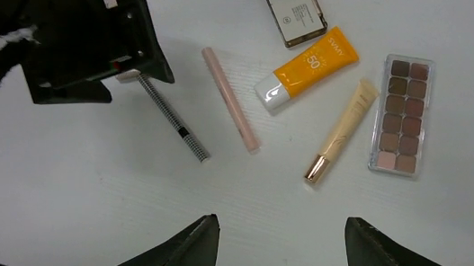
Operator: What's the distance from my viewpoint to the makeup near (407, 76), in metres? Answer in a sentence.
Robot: The depth of the makeup near (407, 76) is 0.382 m.
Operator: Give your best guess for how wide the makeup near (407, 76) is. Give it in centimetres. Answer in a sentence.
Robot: Edge to edge, the makeup near (407, 76) spans 4.9 cm.
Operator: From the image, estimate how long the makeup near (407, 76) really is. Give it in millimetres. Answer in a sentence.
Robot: The actual length of the makeup near (407, 76) is close to 129 mm.
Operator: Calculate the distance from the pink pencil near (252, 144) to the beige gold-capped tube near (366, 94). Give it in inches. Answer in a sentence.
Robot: Between the pink pencil near (252, 144) and the beige gold-capped tube near (366, 94), the distance is 5.2 in.
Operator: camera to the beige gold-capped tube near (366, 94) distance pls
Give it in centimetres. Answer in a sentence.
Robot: The beige gold-capped tube near (366, 94) appears at a camera distance of 37.6 cm.
